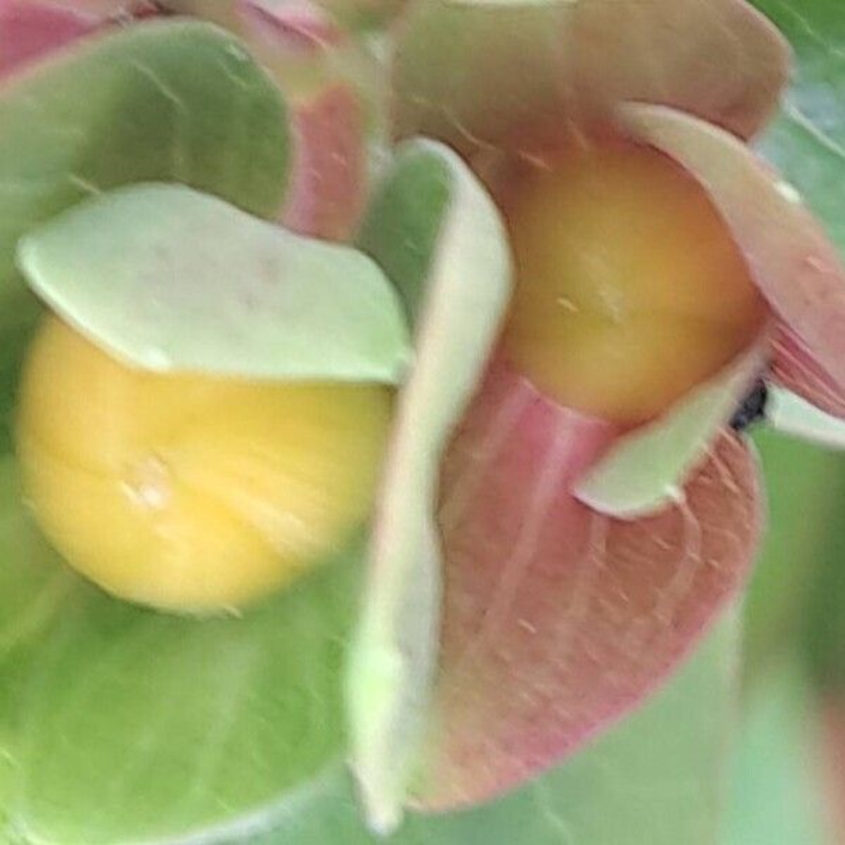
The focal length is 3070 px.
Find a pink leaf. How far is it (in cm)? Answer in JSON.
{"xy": [565, 589], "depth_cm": 5.9}
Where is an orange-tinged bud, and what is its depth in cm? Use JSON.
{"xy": [623, 282], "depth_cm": 5.9}
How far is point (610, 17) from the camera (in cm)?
5.7
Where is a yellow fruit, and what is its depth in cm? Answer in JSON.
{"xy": [192, 472], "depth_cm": 5.6}
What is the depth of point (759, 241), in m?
0.054
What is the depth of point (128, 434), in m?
0.056
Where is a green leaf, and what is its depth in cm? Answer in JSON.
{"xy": [433, 400], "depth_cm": 5.0}
